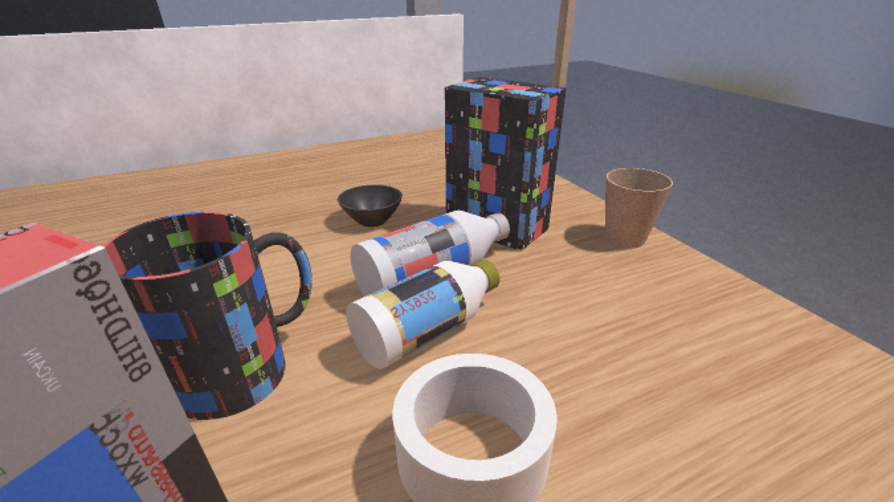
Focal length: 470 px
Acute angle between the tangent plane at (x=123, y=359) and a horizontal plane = 90 degrees
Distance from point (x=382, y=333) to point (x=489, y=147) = 262 mm
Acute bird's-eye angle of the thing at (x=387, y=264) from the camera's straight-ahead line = 53 degrees
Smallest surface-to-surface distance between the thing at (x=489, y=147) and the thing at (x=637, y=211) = 57 mm
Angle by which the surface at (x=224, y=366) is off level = 89 degrees
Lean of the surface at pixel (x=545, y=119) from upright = 0 degrees
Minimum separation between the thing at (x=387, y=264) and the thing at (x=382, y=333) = 8 mm
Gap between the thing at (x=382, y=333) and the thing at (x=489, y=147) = 102 mm
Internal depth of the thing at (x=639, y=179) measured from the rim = 69 mm
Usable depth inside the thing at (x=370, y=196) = 31 mm
